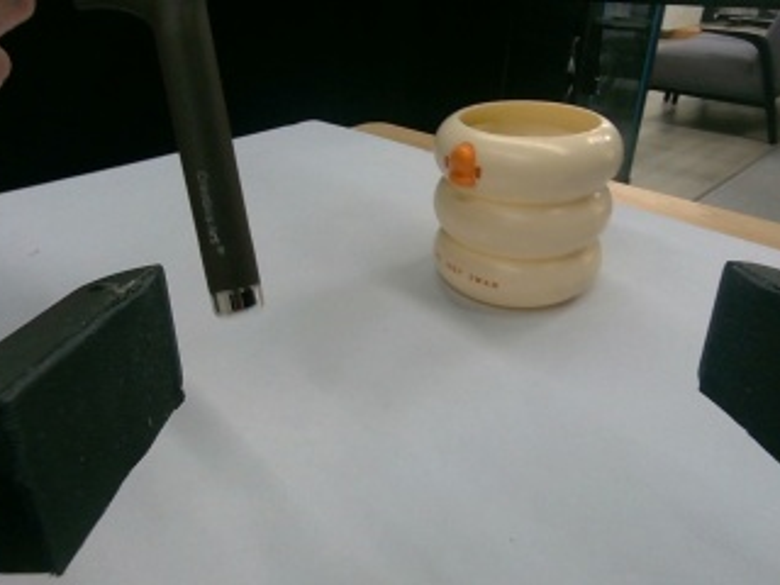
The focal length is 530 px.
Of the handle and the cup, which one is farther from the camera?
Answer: The cup
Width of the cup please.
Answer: About 0.097 m
